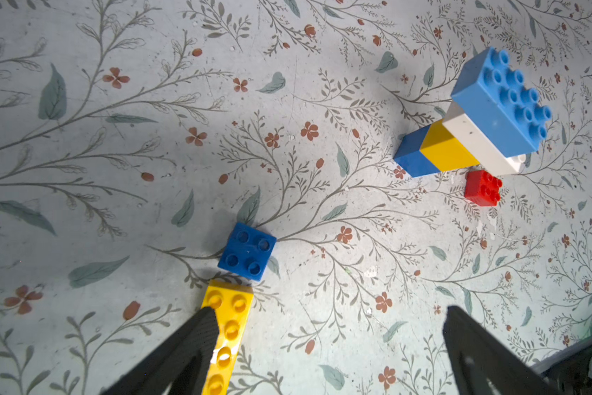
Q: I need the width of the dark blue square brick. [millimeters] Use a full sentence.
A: Measured across, the dark blue square brick comes to 31 mm.
